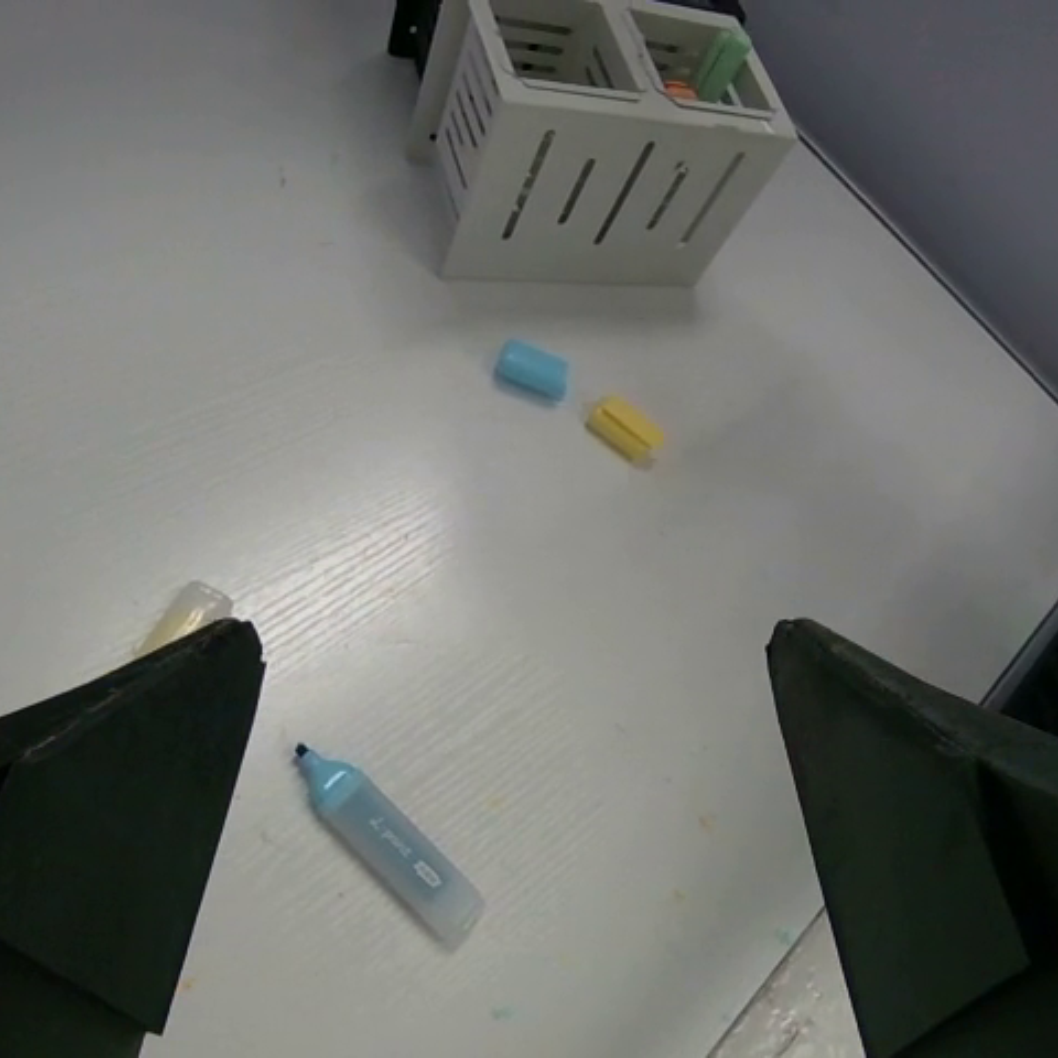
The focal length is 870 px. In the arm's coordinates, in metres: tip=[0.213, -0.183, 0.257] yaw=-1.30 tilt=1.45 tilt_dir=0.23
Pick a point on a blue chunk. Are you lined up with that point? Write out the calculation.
Blue chunk: pixel (532, 369)
Going straight down, the gripper lands at: (336, 885)
Offset right in the picture ≈ 0.074 m
Offset up in the picture ≈ 0.279 m
Picture right, in the arm's axes = (cos(yaw), sin(yaw)) = (cos(-1.30), sin(-1.30)) = (0.267, -0.964)
Picture up, in the arm's axes = (-sin(yaw), cos(yaw)) = (0.964, 0.267)
Move = offset right * picture right + offset up * picture up = 0.074 * (0.267, -0.964) + 0.279 * (0.964, 0.267) = (0.289, 0.003) m
New position = tip + move = (0.213, -0.183) + (0.289, 0.003) = (0.502, -0.180) m
Distance to move = sqrt(0.289^2 + 0.003^2) = 0.289 m
Lined up (within 0.02 m)? 0.289 >= 0.02, so no
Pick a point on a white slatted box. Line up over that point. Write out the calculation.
White slatted box: pixel (580, 177)
Going straight down, the gripper lands at: (336, 885)
Offset right in the picture ≈ 0.079 m
Offset up in the picture ≈ 0.361 m
Picture right, in the arm's axes = (cos(yaw), sin(yaw)) = (cos(-1.30), sin(-1.30)) = (0.267, -0.964)
Picture up, in the arm's axes = (-sin(yaw), cos(yaw)) = (0.964, 0.267)
Move = offset right * picture right + offset up * picture up = 0.079 * (0.267, -0.964) + 0.361 * (0.964, 0.267) = (0.369, 0.020) m
New position = tip + move = (0.213, -0.183) + (0.369, 0.020) = (0.582, -0.163) m
Distance to move = sqrt(0.369^2 + 0.020^2) = 0.370 m
Already lined up (within 0.02 m)? 0.370 >= 0.02, so no
